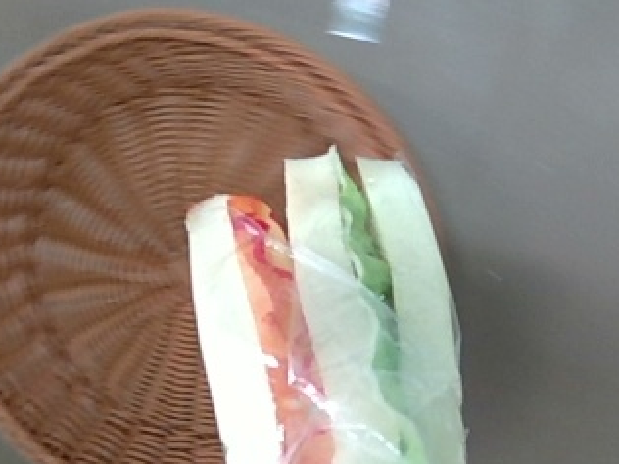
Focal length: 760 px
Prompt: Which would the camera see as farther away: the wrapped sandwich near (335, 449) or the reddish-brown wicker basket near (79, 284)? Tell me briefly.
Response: The reddish-brown wicker basket, I'd say.

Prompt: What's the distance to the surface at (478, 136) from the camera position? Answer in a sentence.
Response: It's 17.7 inches away.

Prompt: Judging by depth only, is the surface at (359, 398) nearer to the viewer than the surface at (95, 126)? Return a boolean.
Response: True

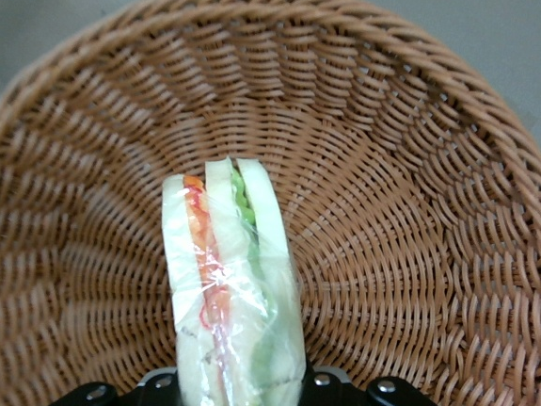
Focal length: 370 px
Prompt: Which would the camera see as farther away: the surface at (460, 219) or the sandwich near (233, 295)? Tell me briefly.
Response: The surface at (460, 219), I'd say.

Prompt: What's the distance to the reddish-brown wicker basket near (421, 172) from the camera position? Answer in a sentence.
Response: It's 7.6 inches away.

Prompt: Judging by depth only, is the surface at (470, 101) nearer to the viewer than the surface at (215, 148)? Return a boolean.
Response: True

